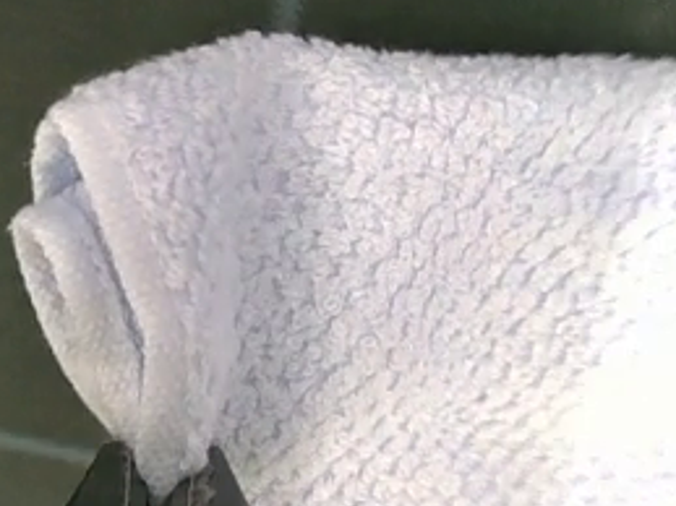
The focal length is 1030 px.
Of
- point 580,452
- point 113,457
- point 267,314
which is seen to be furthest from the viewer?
point 580,452

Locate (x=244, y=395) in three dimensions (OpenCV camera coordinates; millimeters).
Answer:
(-15, 22, 160)

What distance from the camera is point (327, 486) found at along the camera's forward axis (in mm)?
169

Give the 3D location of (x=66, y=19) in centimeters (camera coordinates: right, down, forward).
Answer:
(-5.2, -4.5, 19.6)

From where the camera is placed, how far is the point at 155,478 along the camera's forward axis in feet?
0.403

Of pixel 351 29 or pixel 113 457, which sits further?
pixel 351 29

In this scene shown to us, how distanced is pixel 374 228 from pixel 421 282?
0.041 feet

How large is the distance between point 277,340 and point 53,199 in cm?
4.5

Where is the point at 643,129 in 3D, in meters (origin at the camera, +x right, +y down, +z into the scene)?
(0.049, -0.020, 0.178)

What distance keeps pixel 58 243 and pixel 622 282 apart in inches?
3.77

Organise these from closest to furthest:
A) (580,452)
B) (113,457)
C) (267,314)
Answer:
(113,457), (267,314), (580,452)

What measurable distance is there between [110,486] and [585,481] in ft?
0.314

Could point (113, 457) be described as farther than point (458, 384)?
No

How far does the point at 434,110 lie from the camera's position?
17.3 centimetres

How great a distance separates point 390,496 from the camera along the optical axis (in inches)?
6.81

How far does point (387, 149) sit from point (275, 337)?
0.116 feet

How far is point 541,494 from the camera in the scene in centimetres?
18.1

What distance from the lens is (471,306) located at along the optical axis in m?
0.175

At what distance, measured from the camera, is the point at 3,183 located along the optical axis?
201 millimetres

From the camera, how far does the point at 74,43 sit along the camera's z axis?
0.646 ft

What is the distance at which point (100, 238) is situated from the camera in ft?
0.440

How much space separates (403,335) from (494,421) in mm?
22
